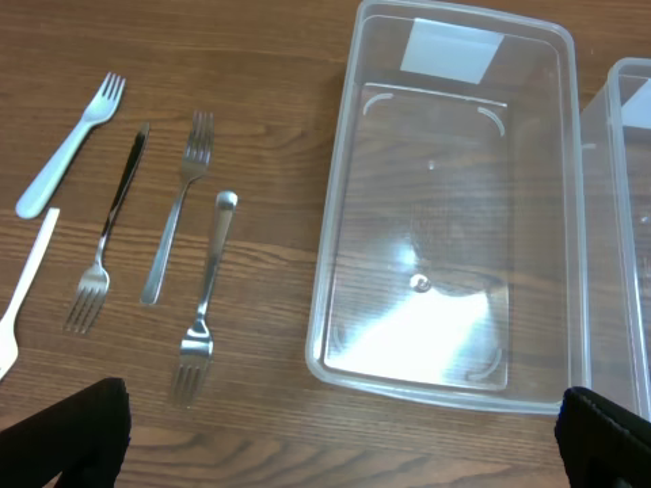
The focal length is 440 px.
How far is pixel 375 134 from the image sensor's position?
43.7cm

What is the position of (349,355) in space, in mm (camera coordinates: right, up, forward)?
(20, -94, 368)

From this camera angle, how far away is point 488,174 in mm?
428

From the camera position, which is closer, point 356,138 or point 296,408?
point 296,408

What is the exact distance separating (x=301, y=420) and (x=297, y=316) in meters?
0.08

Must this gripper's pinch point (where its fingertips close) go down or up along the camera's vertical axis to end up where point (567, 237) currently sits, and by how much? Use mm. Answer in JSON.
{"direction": "up", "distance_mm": 39}

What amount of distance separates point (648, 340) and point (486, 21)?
31.5cm

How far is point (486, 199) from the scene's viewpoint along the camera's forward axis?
0.42 m

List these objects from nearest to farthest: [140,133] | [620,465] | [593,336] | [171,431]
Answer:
[620,465] < [171,431] < [593,336] < [140,133]

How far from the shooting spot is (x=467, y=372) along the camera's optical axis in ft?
1.20

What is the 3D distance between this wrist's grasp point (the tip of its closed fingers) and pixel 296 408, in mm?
278

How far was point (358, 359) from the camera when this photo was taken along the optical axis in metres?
0.37

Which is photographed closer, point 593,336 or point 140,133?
point 593,336

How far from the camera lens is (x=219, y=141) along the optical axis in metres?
0.43

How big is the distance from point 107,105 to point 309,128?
19.7cm

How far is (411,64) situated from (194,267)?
0.918 feet

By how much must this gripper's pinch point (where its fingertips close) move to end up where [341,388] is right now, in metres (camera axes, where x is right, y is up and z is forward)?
(0.009, -0.084, 0.264)

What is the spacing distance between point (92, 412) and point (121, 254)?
33.5 centimetres

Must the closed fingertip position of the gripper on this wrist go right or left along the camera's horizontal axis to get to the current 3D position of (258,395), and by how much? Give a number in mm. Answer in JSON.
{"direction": "left", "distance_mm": 57}

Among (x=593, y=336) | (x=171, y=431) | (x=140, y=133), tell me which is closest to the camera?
(x=171, y=431)

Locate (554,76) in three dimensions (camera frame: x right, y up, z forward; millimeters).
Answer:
(200, 147, 375)

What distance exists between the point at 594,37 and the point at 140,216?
528 mm

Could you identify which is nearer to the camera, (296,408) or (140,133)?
(296,408)

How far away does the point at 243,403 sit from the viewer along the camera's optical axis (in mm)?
353

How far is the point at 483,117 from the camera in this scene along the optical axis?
448 mm

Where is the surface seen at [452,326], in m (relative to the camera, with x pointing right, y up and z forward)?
(0.111, -0.072, 0.379)

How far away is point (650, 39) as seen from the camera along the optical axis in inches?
19.31
